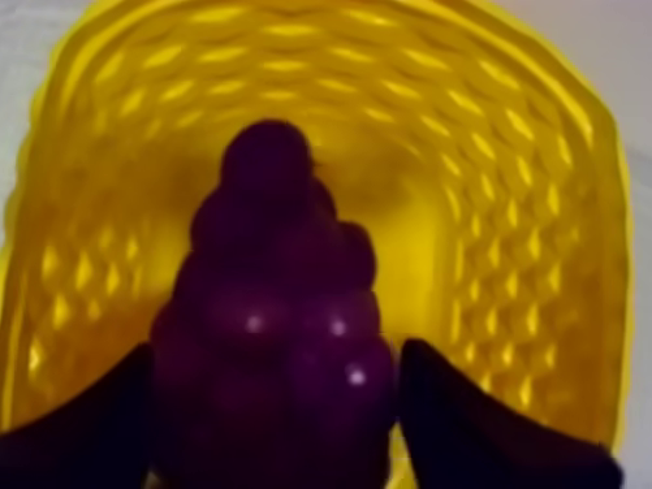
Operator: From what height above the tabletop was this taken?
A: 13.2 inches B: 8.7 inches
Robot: B
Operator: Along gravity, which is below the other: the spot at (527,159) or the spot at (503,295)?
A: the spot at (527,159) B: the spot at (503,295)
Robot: B
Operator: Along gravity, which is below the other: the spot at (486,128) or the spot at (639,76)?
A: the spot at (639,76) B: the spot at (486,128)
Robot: A
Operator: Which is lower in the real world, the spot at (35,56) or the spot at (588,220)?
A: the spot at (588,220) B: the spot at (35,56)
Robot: B
